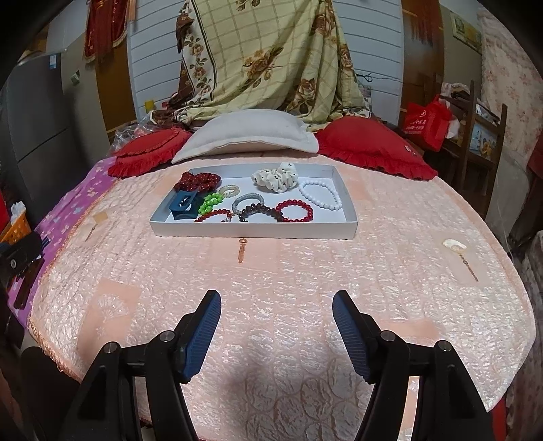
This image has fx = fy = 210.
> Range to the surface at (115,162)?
61.5 centimetres
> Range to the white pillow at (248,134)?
51.8 centimetres
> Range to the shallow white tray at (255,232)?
31.1 centimetres
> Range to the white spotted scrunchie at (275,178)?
38.5 centimetres
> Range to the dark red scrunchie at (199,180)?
41.3 centimetres
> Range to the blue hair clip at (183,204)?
36.1 centimetres
